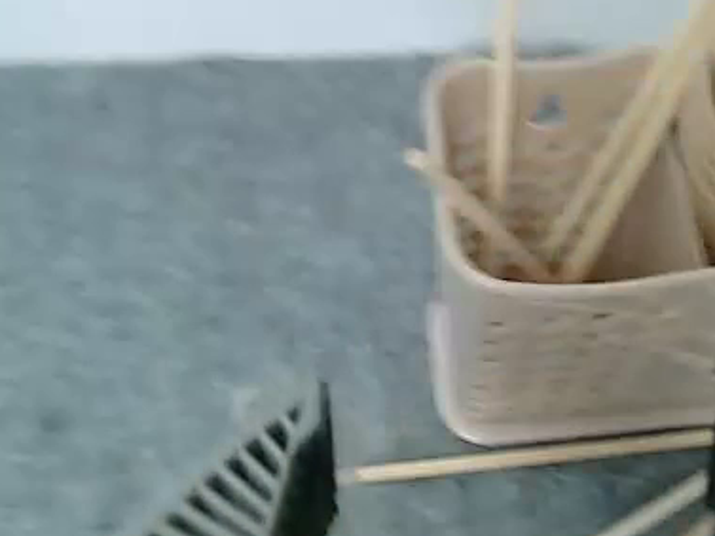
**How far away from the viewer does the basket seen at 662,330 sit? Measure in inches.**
The basket seen at 662,330 has a depth from the camera of 10.4 in.

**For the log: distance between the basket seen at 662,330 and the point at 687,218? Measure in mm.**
Straight-line distance, the basket seen at 662,330 to the point at 687,218: 36 mm.

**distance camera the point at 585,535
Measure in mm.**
The z-distance from the camera to the point at 585,535 is 336 mm.

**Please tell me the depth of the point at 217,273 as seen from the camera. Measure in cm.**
The point at 217,273 sits 39.5 cm from the camera.

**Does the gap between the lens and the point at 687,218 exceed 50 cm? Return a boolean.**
False

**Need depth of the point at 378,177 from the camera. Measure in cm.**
Seen from the camera, the point at 378,177 lies at a depth of 41.5 cm.

